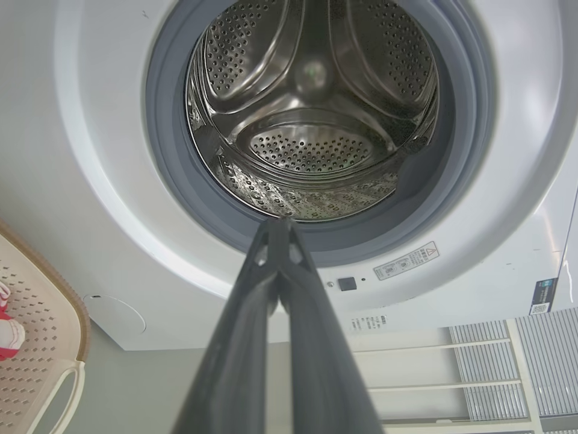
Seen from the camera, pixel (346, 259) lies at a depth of 386 mm.
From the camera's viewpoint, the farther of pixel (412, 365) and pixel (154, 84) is pixel (412, 365).
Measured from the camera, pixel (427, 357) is 2418 mm away.
